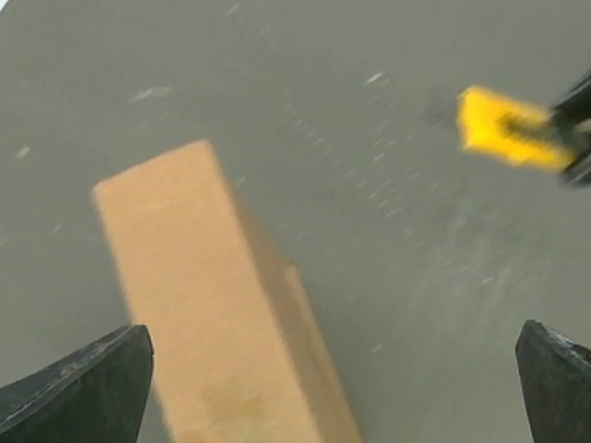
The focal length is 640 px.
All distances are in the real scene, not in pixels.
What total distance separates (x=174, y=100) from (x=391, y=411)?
0.360m

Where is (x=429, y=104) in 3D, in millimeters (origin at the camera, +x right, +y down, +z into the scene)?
(127, -110, 607)

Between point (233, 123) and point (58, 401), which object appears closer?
point (58, 401)

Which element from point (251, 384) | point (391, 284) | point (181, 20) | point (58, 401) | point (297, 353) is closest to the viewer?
point (58, 401)

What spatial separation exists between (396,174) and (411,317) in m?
0.133

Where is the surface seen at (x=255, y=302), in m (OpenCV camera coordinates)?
(-0.018, 0.038, 0.295)

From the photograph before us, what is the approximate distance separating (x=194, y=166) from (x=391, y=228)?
0.288 meters

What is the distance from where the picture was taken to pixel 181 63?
656 mm

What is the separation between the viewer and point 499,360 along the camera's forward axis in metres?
0.524

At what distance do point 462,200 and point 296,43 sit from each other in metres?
0.228

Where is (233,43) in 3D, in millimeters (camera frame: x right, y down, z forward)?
(-61, -177, 655)

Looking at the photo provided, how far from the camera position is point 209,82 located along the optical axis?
0.645 metres

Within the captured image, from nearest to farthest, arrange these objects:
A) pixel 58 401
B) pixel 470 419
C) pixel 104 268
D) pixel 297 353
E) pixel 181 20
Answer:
pixel 58 401, pixel 297 353, pixel 470 419, pixel 104 268, pixel 181 20

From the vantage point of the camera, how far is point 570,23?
24.19 inches

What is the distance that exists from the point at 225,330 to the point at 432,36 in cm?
43.9

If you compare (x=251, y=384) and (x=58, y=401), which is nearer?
(x=58, y=401)

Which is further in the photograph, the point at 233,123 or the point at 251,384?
the point at 233,123

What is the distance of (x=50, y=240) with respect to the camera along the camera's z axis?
61.3 centimetres

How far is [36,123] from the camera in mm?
656

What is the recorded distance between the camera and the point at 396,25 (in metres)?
0.638

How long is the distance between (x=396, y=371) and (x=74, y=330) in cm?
28.9

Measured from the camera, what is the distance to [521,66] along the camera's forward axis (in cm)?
60.7

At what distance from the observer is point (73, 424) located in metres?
0.107
